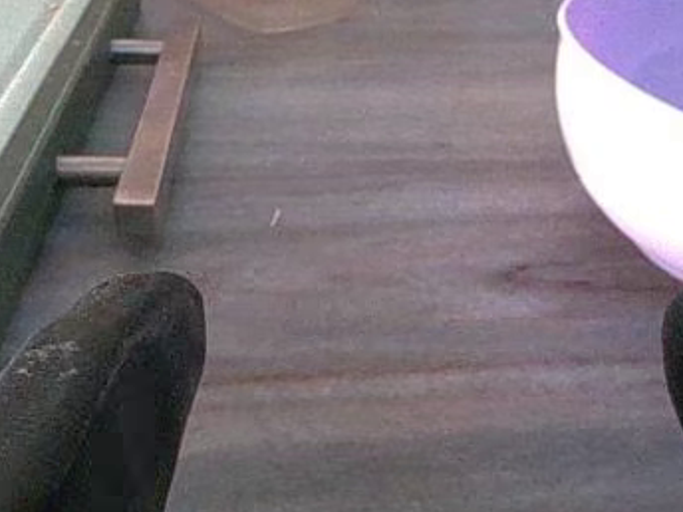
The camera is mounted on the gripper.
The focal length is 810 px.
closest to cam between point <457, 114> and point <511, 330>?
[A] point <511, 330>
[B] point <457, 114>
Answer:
A
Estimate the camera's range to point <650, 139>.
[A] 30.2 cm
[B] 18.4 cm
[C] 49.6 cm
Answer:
B
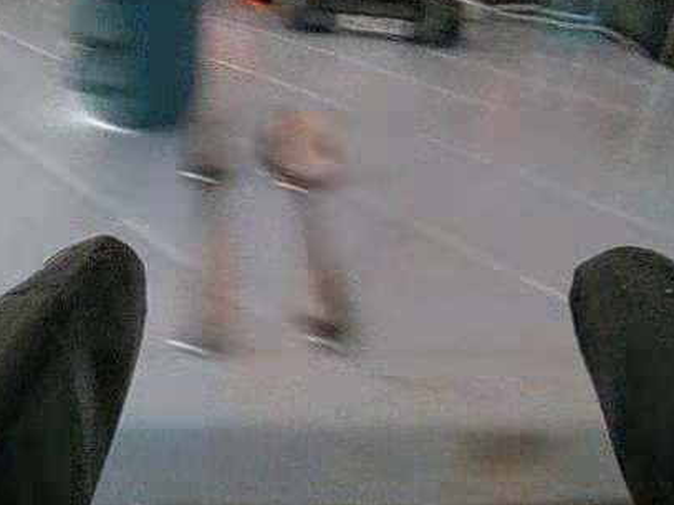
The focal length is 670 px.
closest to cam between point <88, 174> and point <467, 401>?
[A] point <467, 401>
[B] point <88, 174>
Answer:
A
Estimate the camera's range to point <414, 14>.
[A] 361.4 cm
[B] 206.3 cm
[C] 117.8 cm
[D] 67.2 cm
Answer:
D
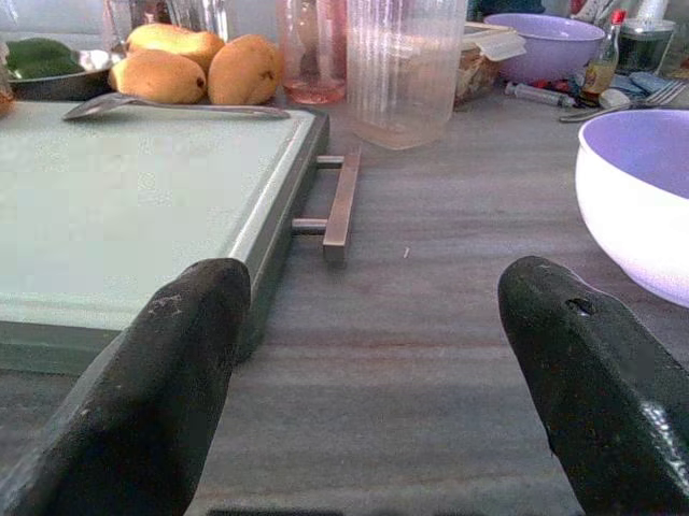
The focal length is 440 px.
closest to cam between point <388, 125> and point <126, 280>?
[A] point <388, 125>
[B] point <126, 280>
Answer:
B
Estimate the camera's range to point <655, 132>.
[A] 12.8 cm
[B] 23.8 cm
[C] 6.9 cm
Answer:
B
